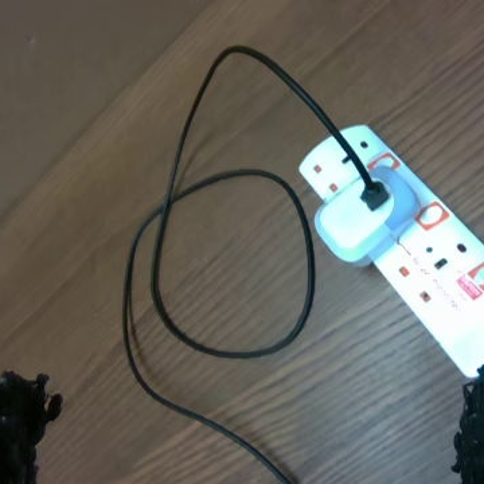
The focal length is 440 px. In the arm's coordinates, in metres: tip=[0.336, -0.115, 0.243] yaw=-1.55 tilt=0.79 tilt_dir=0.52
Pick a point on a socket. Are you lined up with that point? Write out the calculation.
Socket: pixel (440, 278)
Spot straight below the gripper: (410, 364)
Gap right in the image ≈ 0.026 m
Gap up in the image ≈ 0.057 m
Image right, in the arm's axes = (cos(yaw), sin(yaw)) = (cos(-1.55), sin(-1.55)) = (0.021, -1.000)
Image up, in the arm's axes = (-sin(yaw), cos(yaw)) = (1.000, 0.021)
Move = gap right × image right + gap up × image up = 0.026 × (0.021, -1.000) + 0.057 × (1.000, 0.021) = (0.058, -0.025) m
Target = tip + move = (0.336, -0.115) + (0.058, -0.025) = (0.394, -0.140) m
Length of the move = √(0.058² + (-0.025)²) = 0.063 m
Lined up (within 0.02 m)? 0.063 ≥ 0.02, so no
